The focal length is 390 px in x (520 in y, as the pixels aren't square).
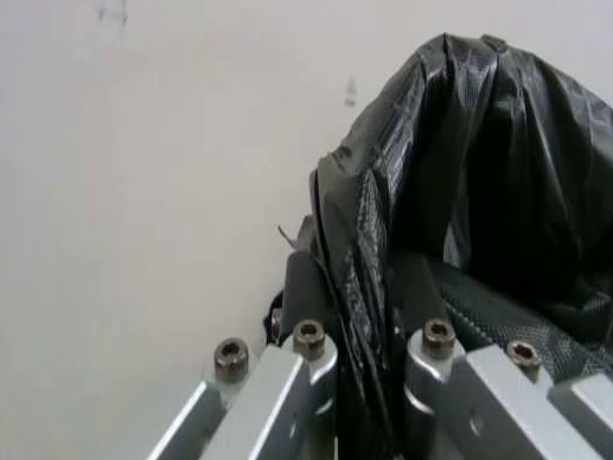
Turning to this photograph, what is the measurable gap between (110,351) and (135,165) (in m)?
0.145

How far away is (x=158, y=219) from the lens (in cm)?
41.1

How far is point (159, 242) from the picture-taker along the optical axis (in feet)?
1.351

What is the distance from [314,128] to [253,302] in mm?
179

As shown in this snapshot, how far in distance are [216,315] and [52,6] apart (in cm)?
27.8

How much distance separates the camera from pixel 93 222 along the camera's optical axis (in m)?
0.385

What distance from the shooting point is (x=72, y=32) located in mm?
376

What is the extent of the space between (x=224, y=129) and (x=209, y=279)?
12.8cm

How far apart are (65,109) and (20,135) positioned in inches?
1.64

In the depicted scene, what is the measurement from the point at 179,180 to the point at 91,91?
0.103 m

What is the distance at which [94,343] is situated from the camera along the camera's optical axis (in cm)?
38.7

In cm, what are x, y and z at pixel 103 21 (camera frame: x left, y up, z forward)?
(20.0, 15.4, 38.6)

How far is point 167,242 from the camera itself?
41.5cm

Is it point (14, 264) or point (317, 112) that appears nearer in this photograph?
point (14, 264)

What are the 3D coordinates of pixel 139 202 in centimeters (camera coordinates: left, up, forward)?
(17.3, 2.1, 40.3)

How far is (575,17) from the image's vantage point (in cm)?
68.4

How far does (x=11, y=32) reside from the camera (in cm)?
35.5

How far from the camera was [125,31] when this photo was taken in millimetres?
394

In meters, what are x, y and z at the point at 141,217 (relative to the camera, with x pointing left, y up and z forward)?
(0.171, 0.009, 0.404)
